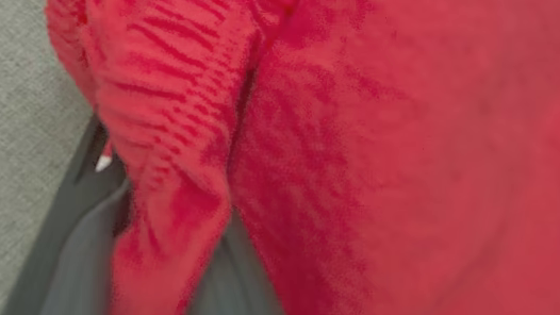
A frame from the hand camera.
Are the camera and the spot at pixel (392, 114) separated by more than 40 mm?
yes
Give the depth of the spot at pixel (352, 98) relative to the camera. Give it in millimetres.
84
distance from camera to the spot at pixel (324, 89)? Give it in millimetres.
84
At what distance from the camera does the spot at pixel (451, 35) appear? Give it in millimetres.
90
